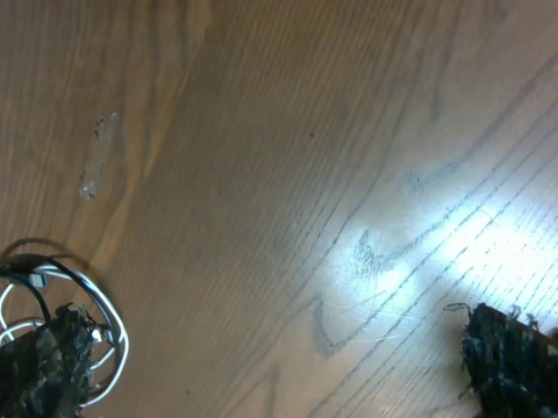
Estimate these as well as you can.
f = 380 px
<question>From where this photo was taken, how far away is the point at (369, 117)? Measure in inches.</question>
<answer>11.1 inches</answer>
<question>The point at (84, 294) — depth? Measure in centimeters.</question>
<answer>35.6 centimeters</answer>
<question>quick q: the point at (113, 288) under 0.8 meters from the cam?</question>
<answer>Yes</answer>
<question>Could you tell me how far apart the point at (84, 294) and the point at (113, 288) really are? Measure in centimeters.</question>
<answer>3.2 centimeters</answer>
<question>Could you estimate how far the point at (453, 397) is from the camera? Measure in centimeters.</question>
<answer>35.8 centimeters</answer>
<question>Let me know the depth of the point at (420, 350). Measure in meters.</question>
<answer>0.343 meters</answer>
